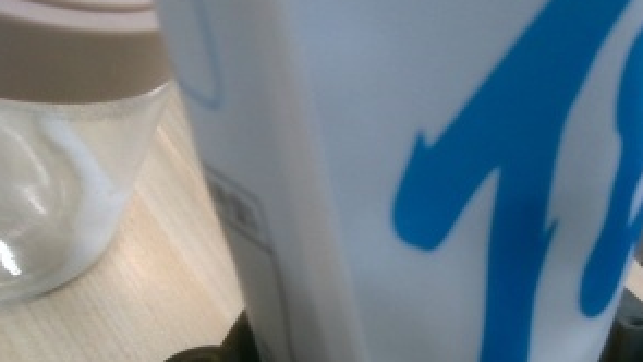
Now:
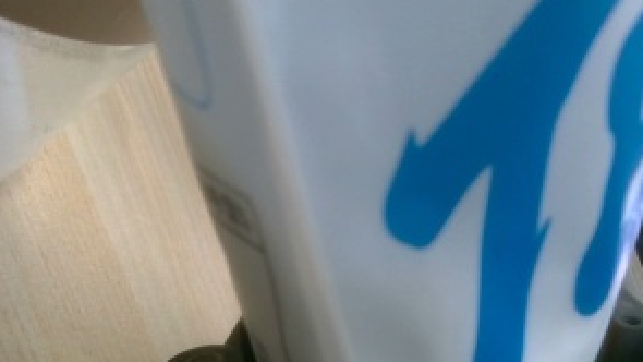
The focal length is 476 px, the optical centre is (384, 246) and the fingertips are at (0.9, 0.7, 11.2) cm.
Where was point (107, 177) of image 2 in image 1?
[187, 231]
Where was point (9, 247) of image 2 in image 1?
[120, 304]
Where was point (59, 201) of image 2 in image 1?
[151, 258]
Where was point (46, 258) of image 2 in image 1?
[151, 307]
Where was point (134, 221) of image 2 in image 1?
[215, 263]
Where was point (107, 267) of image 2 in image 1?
[201, 306]
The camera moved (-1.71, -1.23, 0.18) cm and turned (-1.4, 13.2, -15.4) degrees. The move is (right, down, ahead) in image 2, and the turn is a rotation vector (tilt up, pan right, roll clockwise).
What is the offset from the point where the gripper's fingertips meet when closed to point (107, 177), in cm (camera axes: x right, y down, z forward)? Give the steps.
In image 1: (187, 231)
Lens distortion: small
Without the rotation = (187, 231) rotated by (1.4, -13.2, 15.4) degrees = (58, 142)
Shift in x = 58 - 107 = -49 px
Pixels from centre = 58 - 384 = -326 px
Depth = (focal length * move right - pixels from centre * move ahead) / shift = (476 * (-1.71) - (-326) * 0.18) / (-49) = (-813.96 - (-58.68)) / (-49) = -755.28 / (-49) = 15.4 cm
Right of the camera = (x - centre x) * depth / focal length = (107 - 384) * 15.4 / 476 = -9.0 cm
Down from the camera = (y - centre y) * depth / focal length = (177 - 246) * 15.4 / 476 = -2.2 cm
Offset = (right, down, depth) - fingertips = (-9.0, -2.2, 15.4) - (0.9, 0.7, 11.2) = (-9.9, -2.9, 4.2) cm
Between the fingers? no
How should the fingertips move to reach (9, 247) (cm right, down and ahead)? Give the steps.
In image 1: (120, 304)
Lens distortion: small
Without the rotation = (120, 304) rotated by (1.4, -13.2, 15.4) degrees = (-52, 200)
Shift in x = -52 - 9 = -61 px
Pixels from centre = -52 - 384 = -436 px
Depth = (focal length * move right - pixels from centre * move ahead) / shift = (476 * (-1.71) - (-436) * 0.18) / (-61) = (-813.96 - (-78.48)) / (-61) = -735.48 / (-61) = 12.1 cm
Right of the camera ~ -9.7 cm
Down from the camera ~ 0.0 cm
Offset = (right, down, depth) - fingertips = (-9.7, 0.0, 12.1) - (0.9, 0.7, 11.2) = (-10.6, -0.7, 0.9) cm
Between the fingers? no
